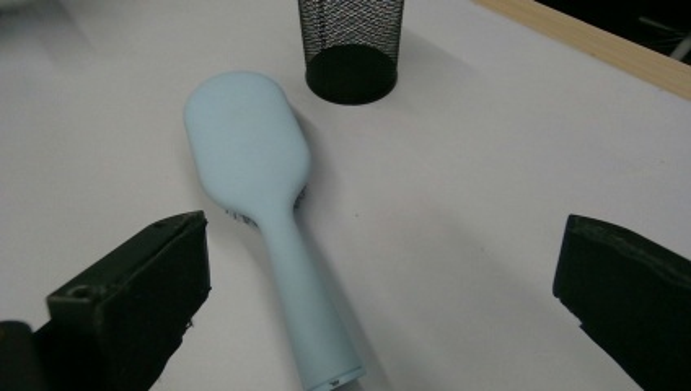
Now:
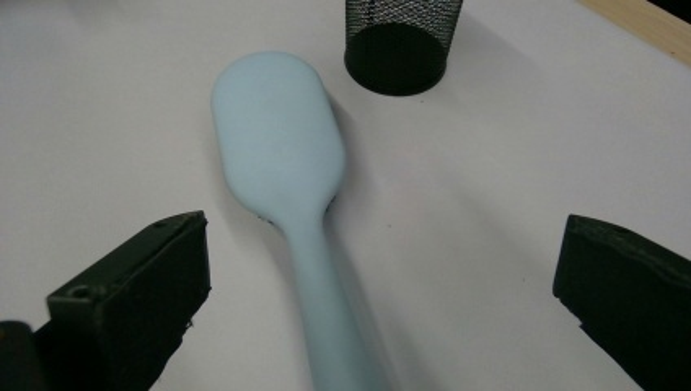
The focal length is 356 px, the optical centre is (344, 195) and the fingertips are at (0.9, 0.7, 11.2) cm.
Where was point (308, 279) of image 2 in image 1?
[283, 262]
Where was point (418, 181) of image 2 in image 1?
[380, 176]
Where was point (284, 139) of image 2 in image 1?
[252, 142]
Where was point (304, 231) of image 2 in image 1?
[276, 221]
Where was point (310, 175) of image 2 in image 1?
[278, 171]
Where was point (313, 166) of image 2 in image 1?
[281, 164]
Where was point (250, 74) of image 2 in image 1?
[218, 90]
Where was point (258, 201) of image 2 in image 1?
[232, 199]
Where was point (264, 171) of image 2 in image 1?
[236, 171]
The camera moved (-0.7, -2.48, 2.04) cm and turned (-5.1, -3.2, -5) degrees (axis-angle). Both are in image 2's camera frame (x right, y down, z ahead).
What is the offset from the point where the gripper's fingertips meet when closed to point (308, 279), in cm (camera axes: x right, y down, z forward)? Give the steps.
Match in image 1: (283, 262)
Lens distortion: small
Without the rotation = (283, 262) rotated by (5.1, 3.2, 5) degrees = (300, 225)
Parallax in y = 225 - 279 = -54 px
Pixels from centre = 225 - 195 = 30 px
Depth = (focal length · move down - pixels from centre · move ahead) / parallax = (356 · (-2.48) - 30 · 2.04) / (-54) = (-882.88 - 61.2) / (-54) = -944.08 / (-54) = 17.5 cm
Right of the camera = (x - centre x) · depth / focal length = (308 - 344) · 17.5 / 356 = -1.8 cm
Down from the camera = (y - centre y) · depth / focal length = (279 - 195) · 17.5 / 356 = 4.1 cm
Offset = (right, down, depth) - fingertips = (-1.8, 4.1, 17.5) - (0.9, 0.7, 11.2) = (-2.7, 3.4, 6.3) cm
Would the fingertips close on that exact spot? no
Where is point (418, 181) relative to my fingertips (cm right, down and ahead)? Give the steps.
Match in image 1: (380, 176)
Lens distortion: small
Without the rotation = (380, 176) rotated by (5.1, 3.2, 5) degrees = (404, 148)
Parallax in y = 148 - 181 = -33 px
Pixels from centre = 148 - 195 = -47 px
Depth = (focal length · move down - pixels from centre · move ahead) / parallax = (356 · (-2.48) - (-47) · 2.04) / (-33) = (-882.88 - (-95.88)) / (-33) = -787 / (-33) = 23.8 cm
Right of the camera = (x - centre x) · depth / focal length = (418 - 344) · 23.8 / 356 = 4.9 cm
Down from the camera = (y - centre y) · depth / focal length = (181 - 195) · 23.8 / 356 = -0.9 cm
Offset = (right, down, depth) - fingertips = (4.9, -0.9, 23.8) - (0.9, 0.7, 11.2) = (4.0, -1.6, 12.6) cm
Would the fingertips close on that exact spot? no
